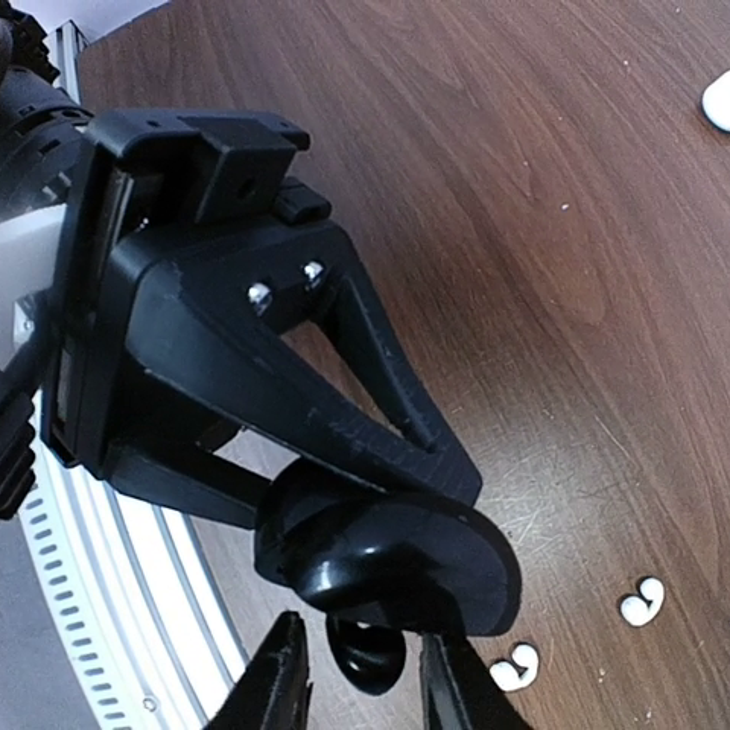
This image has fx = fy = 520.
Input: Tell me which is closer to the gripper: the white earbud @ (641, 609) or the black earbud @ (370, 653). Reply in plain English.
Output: Pretty sure it's the black earbud.
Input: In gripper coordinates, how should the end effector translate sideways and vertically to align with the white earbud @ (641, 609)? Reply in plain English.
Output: It's 15.7 cm to the right and 13.4 cm down in the gripper's frame.
